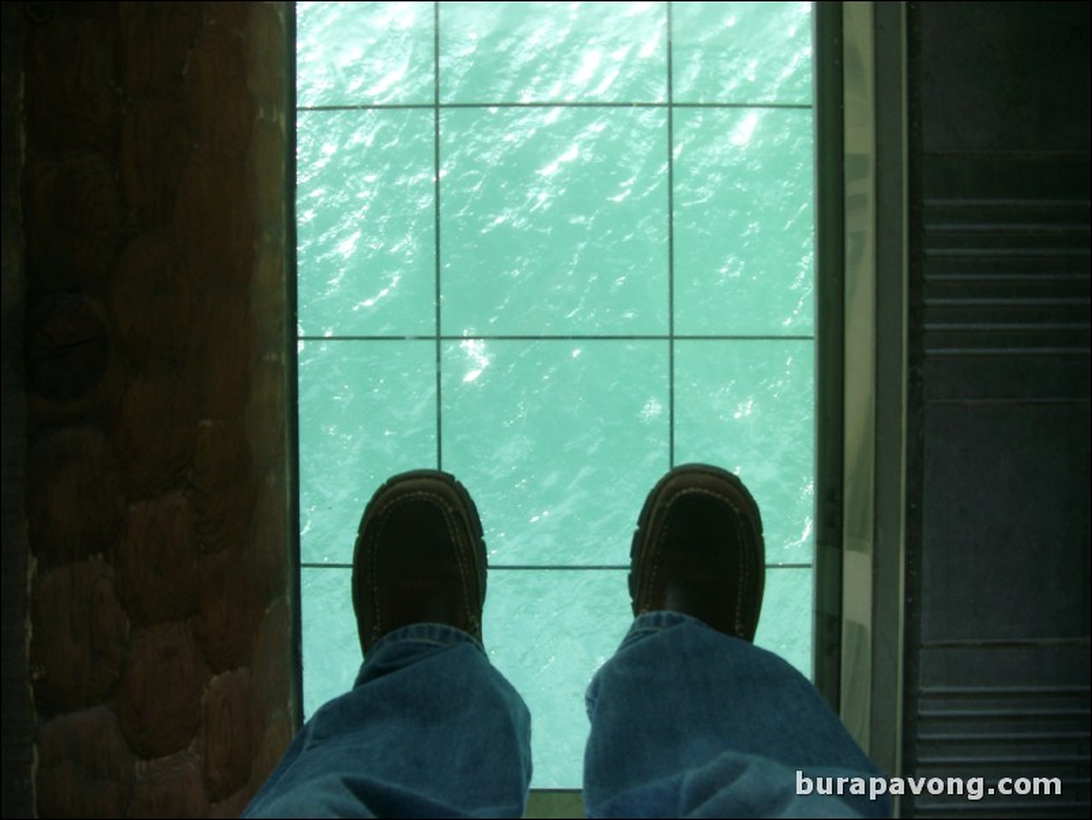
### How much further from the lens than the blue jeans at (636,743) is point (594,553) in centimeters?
22.5

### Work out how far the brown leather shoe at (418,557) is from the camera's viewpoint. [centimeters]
76.8

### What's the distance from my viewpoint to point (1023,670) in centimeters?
70.7

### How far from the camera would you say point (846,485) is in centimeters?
75.4

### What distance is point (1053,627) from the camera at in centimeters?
70.5

